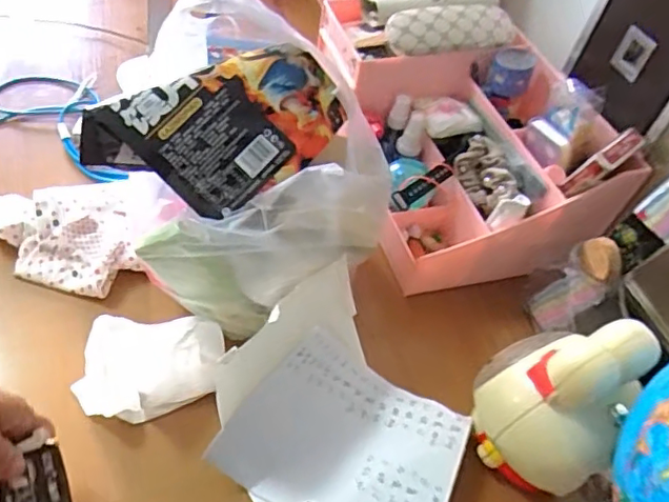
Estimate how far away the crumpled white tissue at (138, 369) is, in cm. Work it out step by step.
Edge pixels: (71, 387), (214, 387)
Real span ≈ 13.6 cm
Span in the image = 214 − 71 = 143 px
Focal length ≈ 610 px
Depth = focal length × real span / span in the image = 610 × 13.6 / 143 = 58.0 cm
